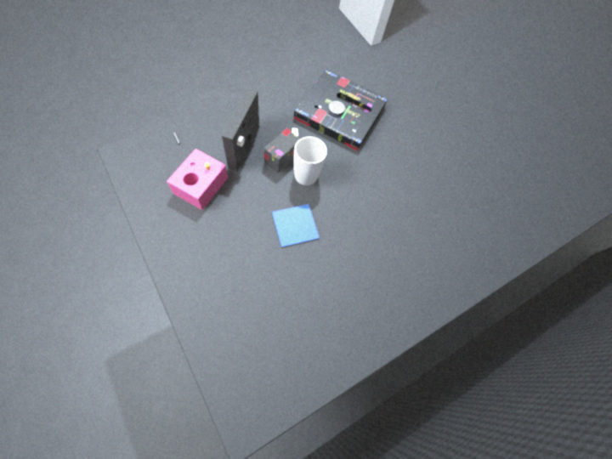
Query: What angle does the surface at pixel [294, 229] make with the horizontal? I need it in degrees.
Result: 0
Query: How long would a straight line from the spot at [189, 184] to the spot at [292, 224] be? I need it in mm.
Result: 232
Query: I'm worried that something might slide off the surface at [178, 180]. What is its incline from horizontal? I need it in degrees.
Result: 0
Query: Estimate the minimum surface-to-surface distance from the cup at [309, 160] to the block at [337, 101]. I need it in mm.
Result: 95
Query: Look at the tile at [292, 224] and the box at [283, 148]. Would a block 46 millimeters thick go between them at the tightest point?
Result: yes
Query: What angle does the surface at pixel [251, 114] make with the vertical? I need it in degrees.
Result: 1
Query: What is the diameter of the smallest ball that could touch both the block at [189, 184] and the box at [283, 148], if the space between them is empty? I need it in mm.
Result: 88
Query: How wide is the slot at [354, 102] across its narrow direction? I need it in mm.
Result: 20
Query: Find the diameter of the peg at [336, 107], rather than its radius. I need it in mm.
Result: 37
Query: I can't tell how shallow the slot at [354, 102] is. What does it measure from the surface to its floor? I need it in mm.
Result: 14
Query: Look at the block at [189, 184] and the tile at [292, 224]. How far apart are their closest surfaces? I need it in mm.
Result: 125
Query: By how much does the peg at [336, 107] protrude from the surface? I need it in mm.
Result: 10
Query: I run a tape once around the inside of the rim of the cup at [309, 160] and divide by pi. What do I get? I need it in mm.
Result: 60
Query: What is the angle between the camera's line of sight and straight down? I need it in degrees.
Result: 24
